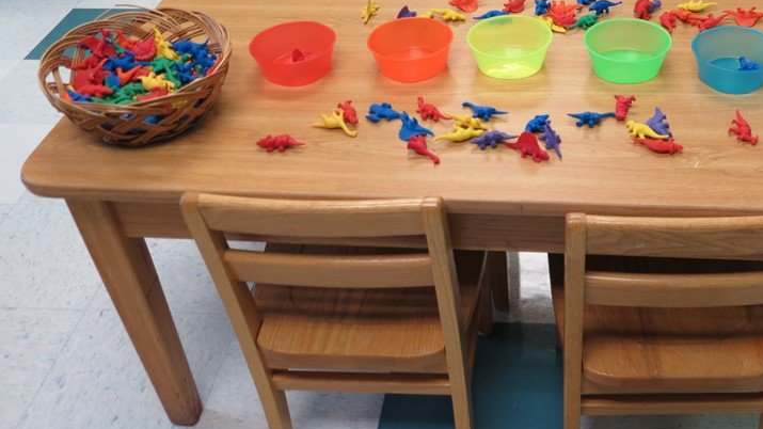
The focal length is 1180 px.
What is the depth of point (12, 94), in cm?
272.2
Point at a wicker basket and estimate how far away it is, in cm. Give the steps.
Position in the image: (140, 111)
Opposite edges: (46, 94), (227, 60)
Span in the image = sqrt((227 - 46)**2 + (94 - 60)**2) = 184 px
Real span ~ 25.4 cm
Depth = focal length * real span / span in the image = 1180 * 25.4 / 184 = 162.9 cm
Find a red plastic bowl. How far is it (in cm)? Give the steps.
Position in the image: (285, 48)
Opposite edges: (250, 53), (333, 48)
Span in the image = sqrt((333 - 250)**2 + (53 - 48)**2) = 83 px
Real span ~ 12.9 cm
Depth = focal length * real span / span in the image = 1180 * 12.9 / 83 = 183.4 cm
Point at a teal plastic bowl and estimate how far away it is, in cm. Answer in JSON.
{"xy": [729, 56], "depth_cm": 181.6}
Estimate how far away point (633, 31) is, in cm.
183.7
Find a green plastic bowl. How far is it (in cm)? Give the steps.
Position in the image: (626, 49)
Opposite edges: (587, 49), (670, 47)
Span in the image = sqrt((670 - 587)**2 + (49 - 47)**2) = 83 px
Real span ~ 12.9 cm
Depth = focal length * real span / span in the image = 1180 * 12.9 / 83 = 183.4 cm
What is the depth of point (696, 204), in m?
1.533
